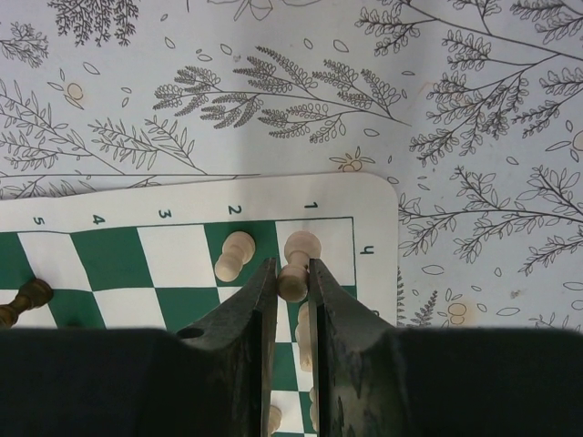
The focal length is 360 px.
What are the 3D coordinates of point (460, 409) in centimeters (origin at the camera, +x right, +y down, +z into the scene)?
(1.3, 1.5, 2.9)

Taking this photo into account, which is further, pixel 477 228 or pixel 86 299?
pixel 86 299

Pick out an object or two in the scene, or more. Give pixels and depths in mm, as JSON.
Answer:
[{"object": "cream pawn", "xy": [235, 258], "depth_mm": 161}]

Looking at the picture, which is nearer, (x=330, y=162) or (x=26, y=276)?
(x=330, y=162)

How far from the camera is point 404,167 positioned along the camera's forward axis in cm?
15.8

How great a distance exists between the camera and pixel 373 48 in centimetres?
14.2

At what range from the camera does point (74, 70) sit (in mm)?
160

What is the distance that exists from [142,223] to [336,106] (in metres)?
0.114

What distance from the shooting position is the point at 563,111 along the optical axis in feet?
0.465

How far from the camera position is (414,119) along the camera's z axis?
0.150 metres

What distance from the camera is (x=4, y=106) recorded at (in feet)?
0.563

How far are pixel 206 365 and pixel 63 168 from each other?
0.179 m

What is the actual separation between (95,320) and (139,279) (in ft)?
0.152

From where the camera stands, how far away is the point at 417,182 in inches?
6.29

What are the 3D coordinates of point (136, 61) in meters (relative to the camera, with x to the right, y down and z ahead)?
(-0.070, -0.071, 0.156)

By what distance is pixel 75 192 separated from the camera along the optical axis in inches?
7.29

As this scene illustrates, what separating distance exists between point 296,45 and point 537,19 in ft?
0.299

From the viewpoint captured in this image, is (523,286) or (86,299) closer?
(523,286)
